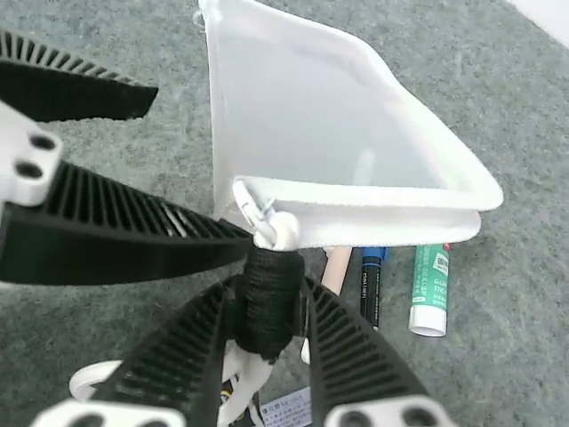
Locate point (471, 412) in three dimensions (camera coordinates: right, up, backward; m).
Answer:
(0.097, -0.107, -0.217)

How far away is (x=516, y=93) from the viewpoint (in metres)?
0.319

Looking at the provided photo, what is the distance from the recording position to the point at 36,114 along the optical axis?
14.2 centimetres

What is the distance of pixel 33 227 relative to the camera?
0.269 ft

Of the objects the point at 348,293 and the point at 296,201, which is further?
the point at 348,293

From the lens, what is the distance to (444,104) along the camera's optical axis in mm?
304

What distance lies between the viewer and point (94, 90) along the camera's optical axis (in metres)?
0.149

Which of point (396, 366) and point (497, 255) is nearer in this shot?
point (396, 366)

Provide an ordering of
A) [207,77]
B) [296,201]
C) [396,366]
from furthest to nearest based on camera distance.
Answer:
[207,77]
[296,201]
[396,366]

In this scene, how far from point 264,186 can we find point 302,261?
27 mm

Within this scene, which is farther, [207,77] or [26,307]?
[207,77]

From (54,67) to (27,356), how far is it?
5.87 inches

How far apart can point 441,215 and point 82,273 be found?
0.436 feet

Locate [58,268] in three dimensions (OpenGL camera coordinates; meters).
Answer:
(-0.051, -0.012, -0.088)

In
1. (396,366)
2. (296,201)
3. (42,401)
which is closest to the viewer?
(396,366)

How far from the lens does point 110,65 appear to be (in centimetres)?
27.8

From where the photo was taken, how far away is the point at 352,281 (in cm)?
23.6

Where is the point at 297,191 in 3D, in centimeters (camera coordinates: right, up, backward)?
(0.2, 0.7, -13.4)

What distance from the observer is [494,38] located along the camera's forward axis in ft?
1.140

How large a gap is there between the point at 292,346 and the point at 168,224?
0.446ft

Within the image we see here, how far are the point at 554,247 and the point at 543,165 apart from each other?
6.4 centimetres

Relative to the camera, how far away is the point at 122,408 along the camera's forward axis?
0.243 ft

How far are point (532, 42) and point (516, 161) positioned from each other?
144mm
